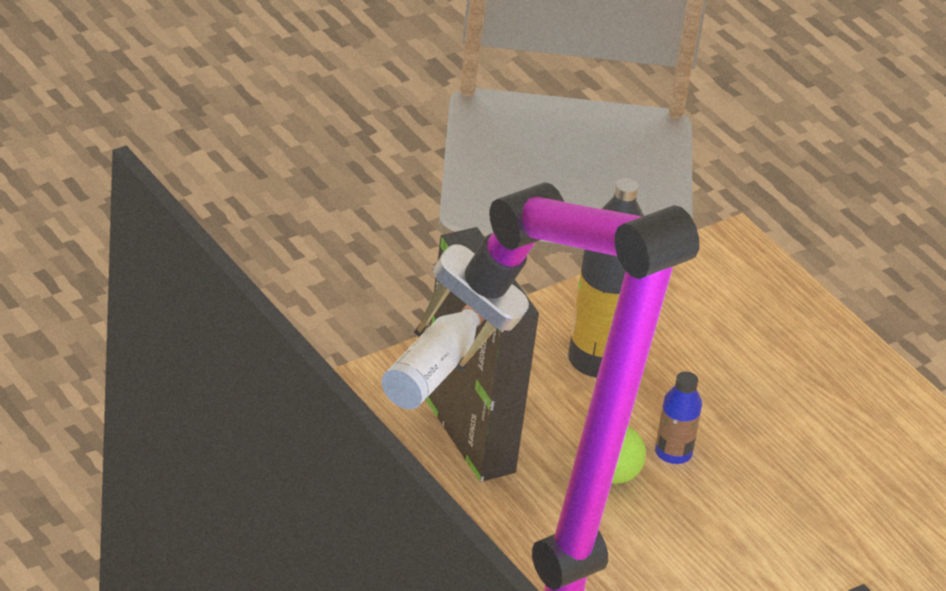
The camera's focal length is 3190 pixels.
The surface at (432,250) sits deeper in the scene than the surface at (684,312), by one hundred fifty-five centimetres.
The estimated depth of the bottle @ (679,420) from the camera is four hundred twenty-nine centimetres.
As the crow flies, the bottle @ (679,420) to the surface at (684,312) is thirty-three centimetres.
